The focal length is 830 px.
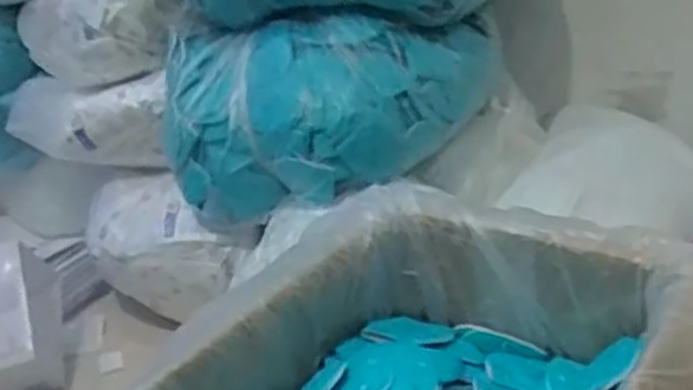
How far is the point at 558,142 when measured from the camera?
1890 millimetres

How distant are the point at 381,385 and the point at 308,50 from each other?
89.0 centimetres

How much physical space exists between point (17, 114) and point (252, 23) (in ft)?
2.220

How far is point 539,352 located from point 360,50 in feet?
2.472

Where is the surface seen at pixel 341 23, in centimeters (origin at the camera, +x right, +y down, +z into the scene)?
(-1.1, -34.7, 167.5)

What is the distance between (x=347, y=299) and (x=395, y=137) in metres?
0.621

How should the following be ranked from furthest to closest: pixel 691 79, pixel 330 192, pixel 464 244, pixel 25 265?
pixel 691 79 → pixel 25 265 → pixel 330 192 → pixel 464 244

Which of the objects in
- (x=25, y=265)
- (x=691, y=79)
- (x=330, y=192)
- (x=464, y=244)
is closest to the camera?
(x=464, y=244)

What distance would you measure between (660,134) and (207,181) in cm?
101.8

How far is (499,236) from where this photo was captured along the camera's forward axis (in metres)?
1.076

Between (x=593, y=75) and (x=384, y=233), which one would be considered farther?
(x=593, y=75)

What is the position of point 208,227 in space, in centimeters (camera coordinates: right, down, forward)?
(-28.6, 6.8, 172.1)

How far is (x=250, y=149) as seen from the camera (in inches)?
65.28

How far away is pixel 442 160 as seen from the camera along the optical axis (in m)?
1.827

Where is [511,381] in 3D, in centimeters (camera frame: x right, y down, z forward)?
(20.7, 23.3, 103.2)

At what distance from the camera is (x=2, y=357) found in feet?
5.236

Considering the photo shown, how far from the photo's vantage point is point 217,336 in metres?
0.902

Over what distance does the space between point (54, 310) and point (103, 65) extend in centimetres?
55.5

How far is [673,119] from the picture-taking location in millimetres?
2106

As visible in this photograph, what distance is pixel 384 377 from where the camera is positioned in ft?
2.965

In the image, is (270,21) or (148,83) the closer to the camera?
(270,21)

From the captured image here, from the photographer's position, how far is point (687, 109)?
2082 mm
